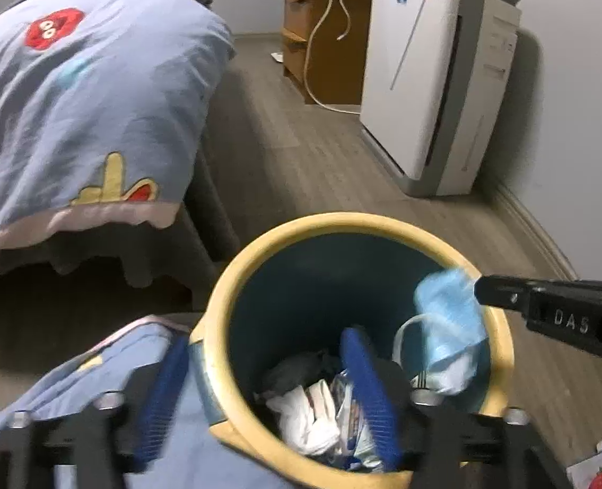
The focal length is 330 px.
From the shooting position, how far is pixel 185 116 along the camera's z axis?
23.7 centimetres

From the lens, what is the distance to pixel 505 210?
0.784 m

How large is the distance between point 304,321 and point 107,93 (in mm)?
329

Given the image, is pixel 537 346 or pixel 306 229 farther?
pixel 537 346

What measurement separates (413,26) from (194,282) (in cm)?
73.5

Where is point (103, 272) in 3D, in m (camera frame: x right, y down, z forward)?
(-0.396, 0.054, 0.569)

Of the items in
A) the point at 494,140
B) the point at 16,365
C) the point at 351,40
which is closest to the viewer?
the point at 16,365

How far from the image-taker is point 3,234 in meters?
0.246

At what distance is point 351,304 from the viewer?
394 millimetres

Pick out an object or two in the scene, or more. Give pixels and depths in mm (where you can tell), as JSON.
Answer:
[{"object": "bin", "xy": [295, 293], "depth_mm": 352}, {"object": "blue cartoon quilt", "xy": [18, 115], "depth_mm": 223}, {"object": "light blue face mask", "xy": [450, 322]}, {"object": "white air purifier", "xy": [433, 79], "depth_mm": 620}, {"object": "wooden cabinet", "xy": [322, 42], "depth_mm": 1057}]

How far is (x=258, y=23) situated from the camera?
230.7 cm

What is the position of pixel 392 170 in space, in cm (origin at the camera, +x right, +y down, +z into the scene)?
(26.2, -20.9, 88.4)

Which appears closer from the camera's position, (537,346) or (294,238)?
(294,238)

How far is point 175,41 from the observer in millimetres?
231

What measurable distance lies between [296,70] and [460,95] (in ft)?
2.744

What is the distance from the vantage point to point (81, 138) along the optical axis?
0.680 feet

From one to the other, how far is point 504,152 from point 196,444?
37.53 inches

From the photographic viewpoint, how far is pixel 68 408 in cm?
18.5
